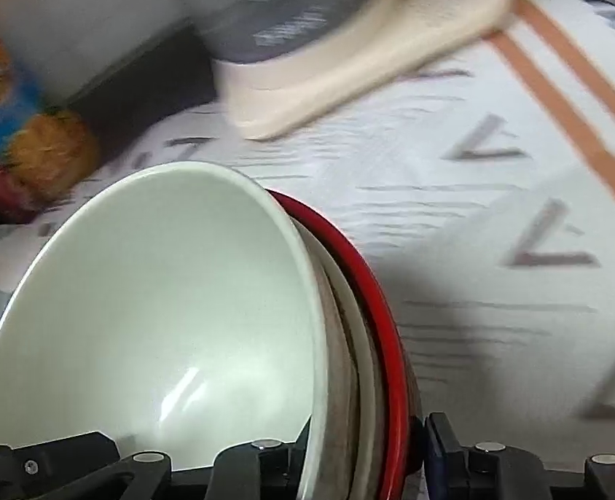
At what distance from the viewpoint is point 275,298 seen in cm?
16.4

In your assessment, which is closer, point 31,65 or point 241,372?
point 241,372

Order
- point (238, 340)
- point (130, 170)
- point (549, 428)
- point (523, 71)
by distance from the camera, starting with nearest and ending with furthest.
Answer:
point (238, 340) → point (549, 428) → point (523, 71) → point (130, 170)

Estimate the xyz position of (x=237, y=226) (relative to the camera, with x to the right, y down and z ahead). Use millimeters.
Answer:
(-20, -7, 152)

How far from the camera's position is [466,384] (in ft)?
0.761

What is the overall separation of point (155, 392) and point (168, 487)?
0.104 m

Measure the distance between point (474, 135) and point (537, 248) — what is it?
0.088 metres

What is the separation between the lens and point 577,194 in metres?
0.251

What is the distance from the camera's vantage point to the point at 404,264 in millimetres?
279

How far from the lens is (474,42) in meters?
0.348

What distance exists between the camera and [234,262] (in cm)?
16.4

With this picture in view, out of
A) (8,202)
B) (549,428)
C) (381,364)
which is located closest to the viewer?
(381,364)

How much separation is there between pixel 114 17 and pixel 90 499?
18.98 inches

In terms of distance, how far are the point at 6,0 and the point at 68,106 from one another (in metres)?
0.130

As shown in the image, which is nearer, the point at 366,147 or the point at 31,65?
the point at 366,147

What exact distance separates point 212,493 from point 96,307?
0.387 ft

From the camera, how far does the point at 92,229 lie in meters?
0.167

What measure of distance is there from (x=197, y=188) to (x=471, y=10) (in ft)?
0.900

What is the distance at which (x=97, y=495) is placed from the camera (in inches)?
3.12

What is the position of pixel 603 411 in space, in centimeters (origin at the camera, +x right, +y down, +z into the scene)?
(12.4, 6.8, 19.8)

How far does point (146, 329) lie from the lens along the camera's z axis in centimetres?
18.3

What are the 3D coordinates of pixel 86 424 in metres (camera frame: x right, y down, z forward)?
(-0.081, 0.060, 0.177)

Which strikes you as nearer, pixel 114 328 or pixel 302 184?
pixel 114 328
